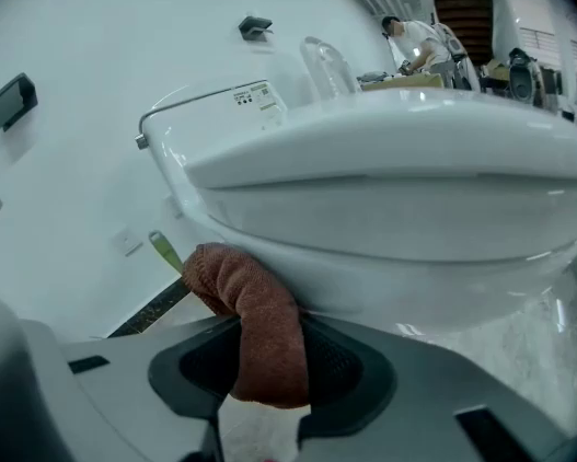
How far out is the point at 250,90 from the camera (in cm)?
36.4

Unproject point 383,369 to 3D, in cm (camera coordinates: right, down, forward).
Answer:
(3.4, 4.7, 4.3)

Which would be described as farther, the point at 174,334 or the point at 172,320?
the point at 172,320

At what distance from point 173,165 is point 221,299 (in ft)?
1.070

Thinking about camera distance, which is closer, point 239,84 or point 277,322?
point 277,322

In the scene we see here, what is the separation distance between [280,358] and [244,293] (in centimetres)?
4.1

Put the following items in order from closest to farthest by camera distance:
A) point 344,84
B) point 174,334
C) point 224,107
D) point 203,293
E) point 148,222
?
point 174,334, point 203,293, point 224,107, point 148,222, point 344,84

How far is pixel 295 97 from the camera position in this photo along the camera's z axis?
33.57 inches

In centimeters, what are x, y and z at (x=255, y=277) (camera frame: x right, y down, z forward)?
(-1.9, 2.8, 9.4)

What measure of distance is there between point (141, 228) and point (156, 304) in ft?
1.096

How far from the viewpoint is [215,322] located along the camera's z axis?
7.7cm

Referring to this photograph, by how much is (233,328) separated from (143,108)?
2.550 feet

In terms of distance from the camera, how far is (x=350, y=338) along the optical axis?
65mm

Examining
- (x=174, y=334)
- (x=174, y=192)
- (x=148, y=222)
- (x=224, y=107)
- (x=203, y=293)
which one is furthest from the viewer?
(x=148, y=222)

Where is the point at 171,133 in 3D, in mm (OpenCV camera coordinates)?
(-248, -213, 274)

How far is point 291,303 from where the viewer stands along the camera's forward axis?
0.092 meters

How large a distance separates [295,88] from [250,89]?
70.6 cm

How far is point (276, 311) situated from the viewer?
8.5 cm

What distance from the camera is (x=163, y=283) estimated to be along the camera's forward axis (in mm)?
561

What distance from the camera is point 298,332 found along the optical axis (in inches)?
3.27

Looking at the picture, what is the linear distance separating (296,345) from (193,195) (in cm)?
32.8

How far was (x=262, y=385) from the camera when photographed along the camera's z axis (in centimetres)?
6.7

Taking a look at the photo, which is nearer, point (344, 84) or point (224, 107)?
point (224, 107)
